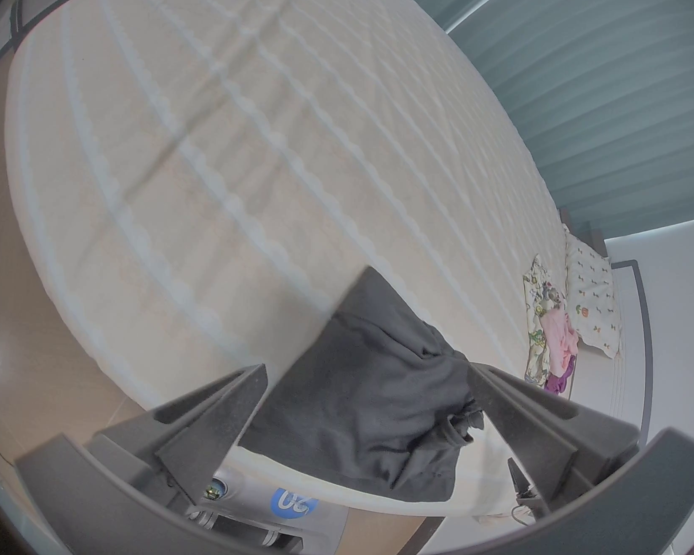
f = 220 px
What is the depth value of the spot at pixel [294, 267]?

around 7.4 inches

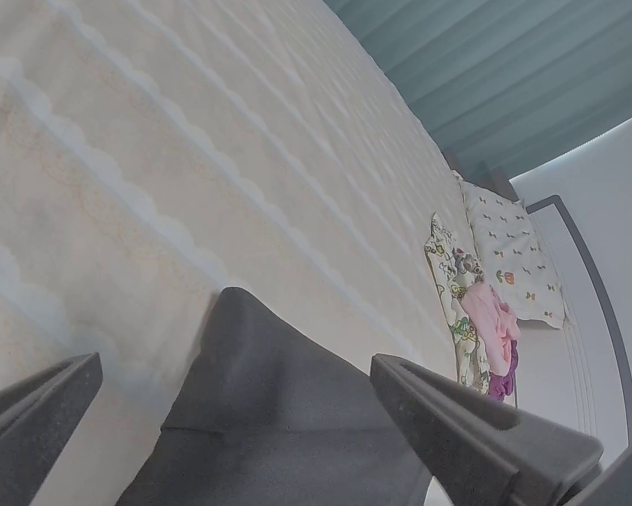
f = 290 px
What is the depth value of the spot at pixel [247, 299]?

around 6.6 inches

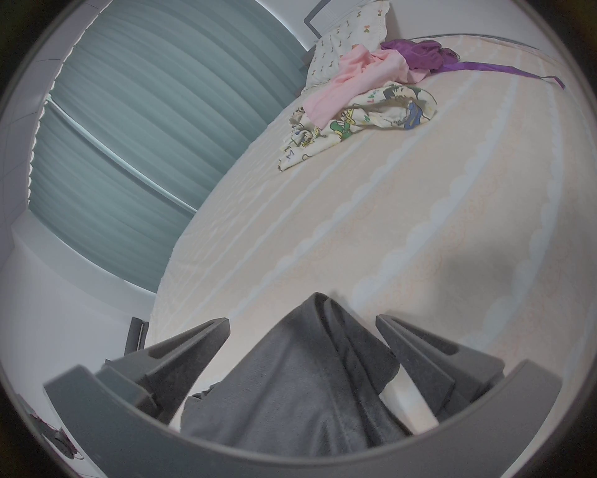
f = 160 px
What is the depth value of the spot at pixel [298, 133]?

around 11.9 inches

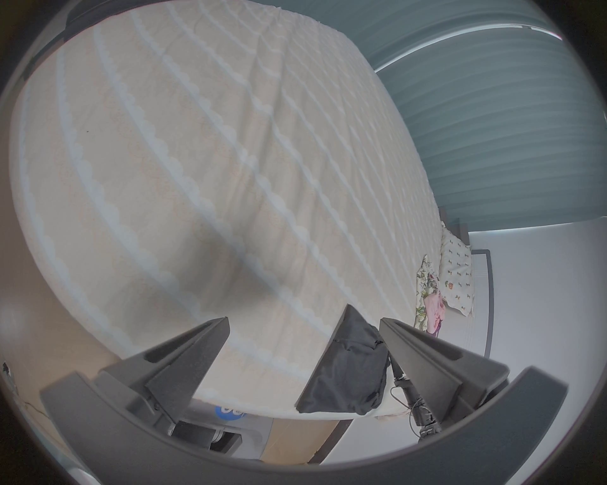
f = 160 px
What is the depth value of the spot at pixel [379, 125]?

around 18.4 inches

